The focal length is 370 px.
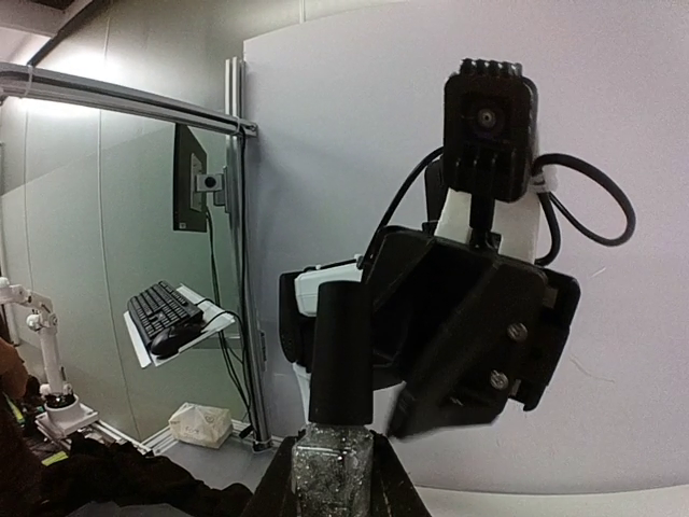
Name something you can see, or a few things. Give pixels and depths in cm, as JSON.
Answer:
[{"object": "small glittery bottle", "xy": [334, 469], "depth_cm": 7.1}]

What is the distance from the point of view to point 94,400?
1.816m

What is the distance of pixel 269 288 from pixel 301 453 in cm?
69.4

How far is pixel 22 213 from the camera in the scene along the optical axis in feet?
6.544

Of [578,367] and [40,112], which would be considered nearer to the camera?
[578,367]

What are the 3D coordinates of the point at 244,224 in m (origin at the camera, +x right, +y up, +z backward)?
(-0.187, 0.071, -0.739)

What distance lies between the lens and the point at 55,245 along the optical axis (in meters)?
1.768

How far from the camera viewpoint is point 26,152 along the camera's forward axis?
1.890 metres

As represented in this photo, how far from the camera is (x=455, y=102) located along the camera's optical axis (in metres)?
0.128

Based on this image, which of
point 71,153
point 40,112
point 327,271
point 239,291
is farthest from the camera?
point 40,112

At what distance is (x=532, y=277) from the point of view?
0.122m

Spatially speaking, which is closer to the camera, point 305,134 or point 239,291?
point 305,134

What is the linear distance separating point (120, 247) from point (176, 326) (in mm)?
1094

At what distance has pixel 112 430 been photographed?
0.786 metres

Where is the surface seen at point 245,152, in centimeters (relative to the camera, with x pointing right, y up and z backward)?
(-18.9, 22.2, -73.6)

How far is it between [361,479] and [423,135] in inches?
23.86

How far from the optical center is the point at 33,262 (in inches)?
77.03

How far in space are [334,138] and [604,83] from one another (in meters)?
0.502
